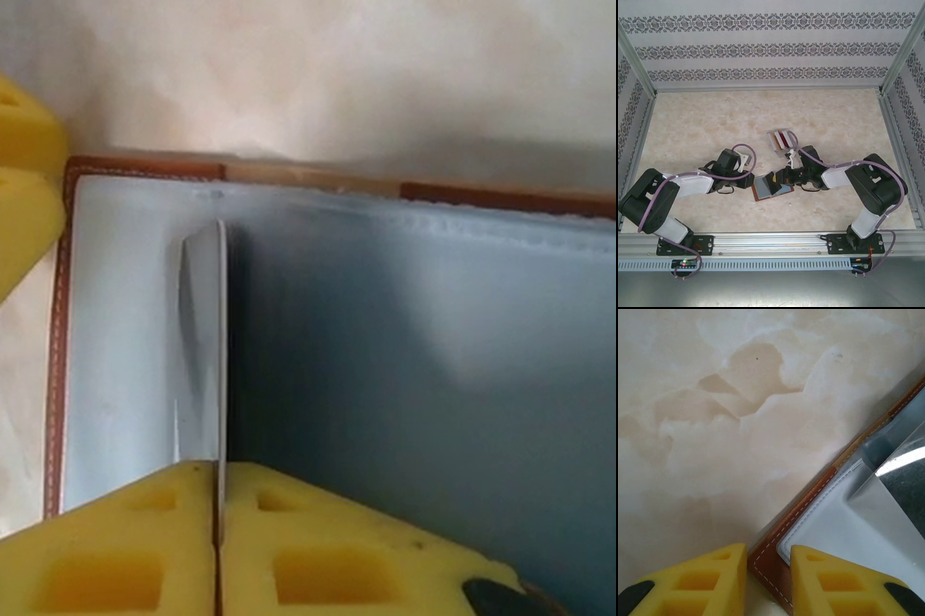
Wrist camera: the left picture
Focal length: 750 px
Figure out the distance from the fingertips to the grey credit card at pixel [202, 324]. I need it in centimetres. 3.3
